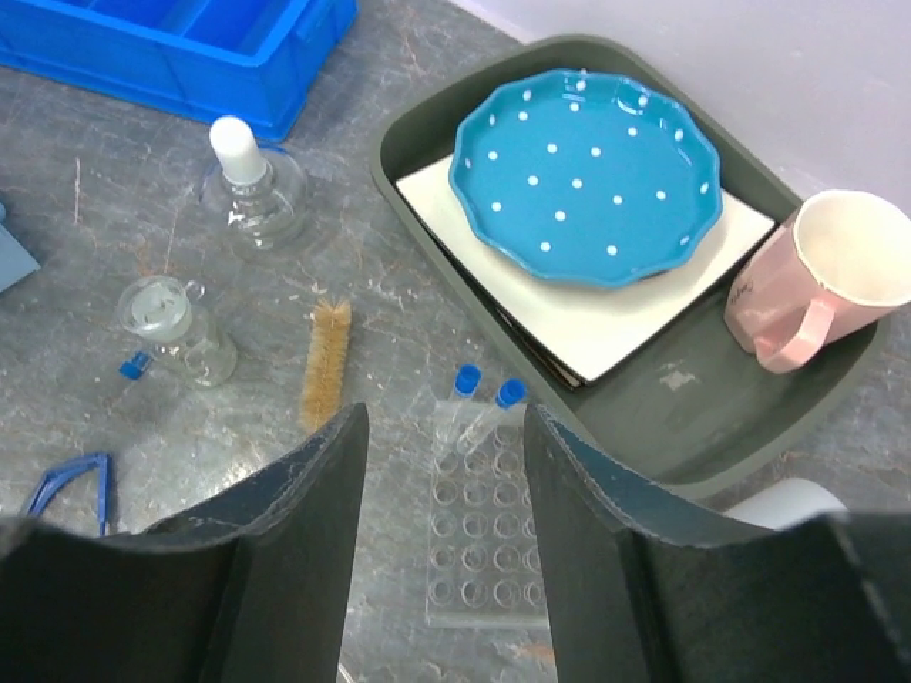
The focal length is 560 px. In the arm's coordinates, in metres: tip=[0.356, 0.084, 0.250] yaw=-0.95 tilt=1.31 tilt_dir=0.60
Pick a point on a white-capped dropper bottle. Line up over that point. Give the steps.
White-capped dropper bottle: pixel (254, 188)
Spot straight below the gripper: (424, 531)
Gap right in the image ~ -0.124 m
Gap up in the image ~ 0.220 m
Image right, in the arm's axes = (cos(yaw), sin(yaw)) = (cos(-0.95), sin(-0.95)) = (0.582, -0.813)
Image up, in the arm's axes = (-sin(yaw), cos(yaw)) = (0.813, 0.582)
Move = gap right * image right + gap up * image up = -0.124 * (0.582, -0.813) + 0.220 * (0.813, 0.582) = (0.107, 0.229) m
Goal = tip + move = (0.356, 0.084) + (0.107, 0.229) = (0.463, 0.313) m
Length of the move = sqrt(0.107**2 + 0.229**2) = 0.253 m
Lined up before the move (within 0.02 m)? 0.253 >= 0.02, so no
